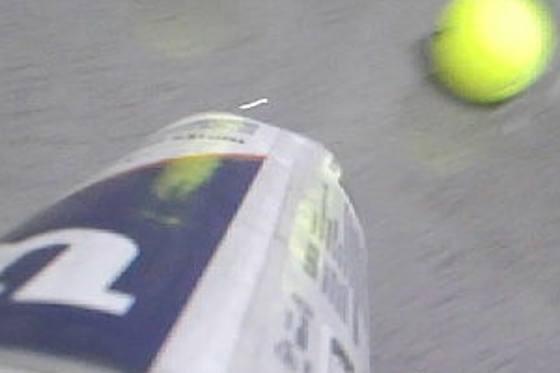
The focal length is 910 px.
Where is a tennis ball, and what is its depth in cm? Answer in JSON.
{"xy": [493, 41], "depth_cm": 52.4}
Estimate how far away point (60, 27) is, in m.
0.46
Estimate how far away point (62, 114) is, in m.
0.42
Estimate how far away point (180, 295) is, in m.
0.10
